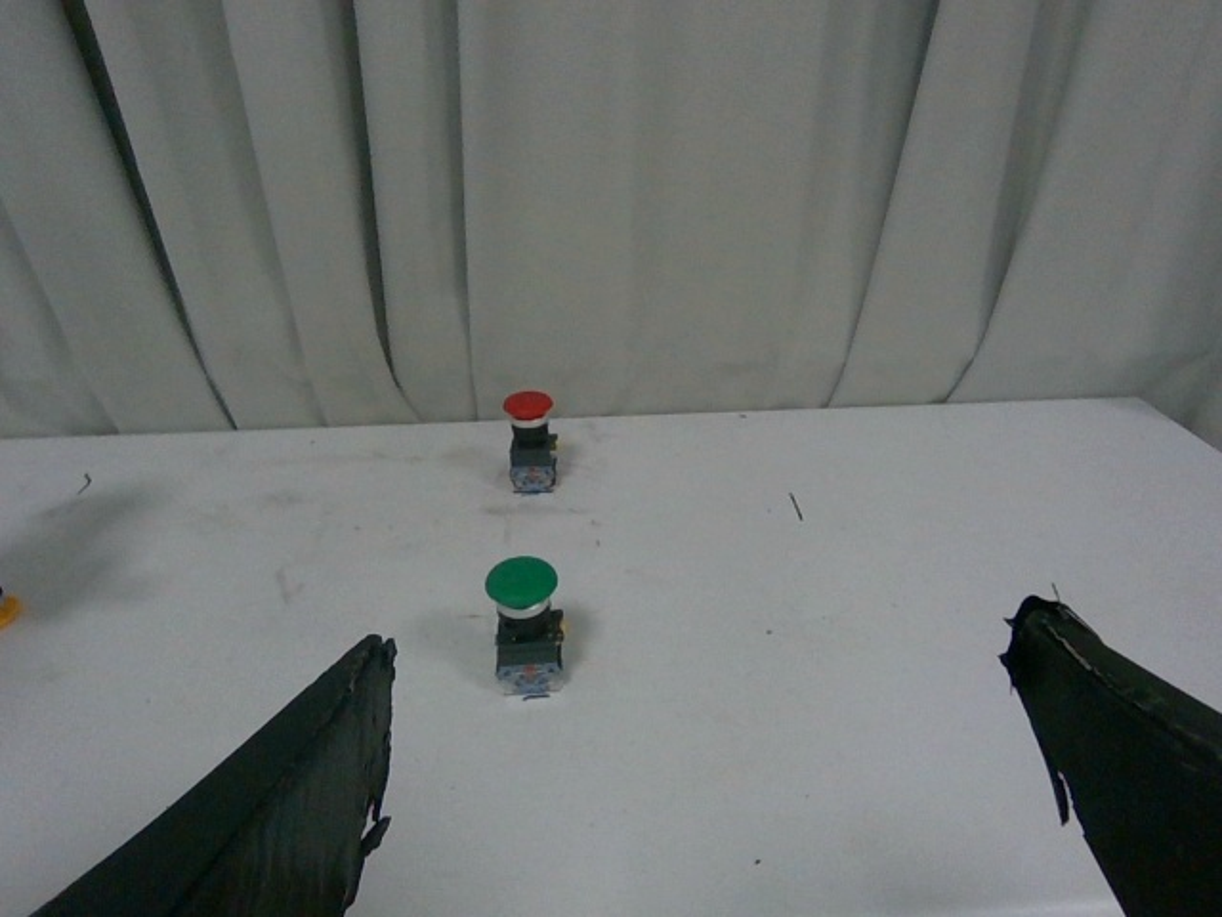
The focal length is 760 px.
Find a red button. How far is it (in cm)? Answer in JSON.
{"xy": [524, 405], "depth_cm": 58.5}
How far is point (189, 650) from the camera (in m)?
0.472
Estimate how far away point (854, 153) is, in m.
0.591
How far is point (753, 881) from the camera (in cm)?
34.1
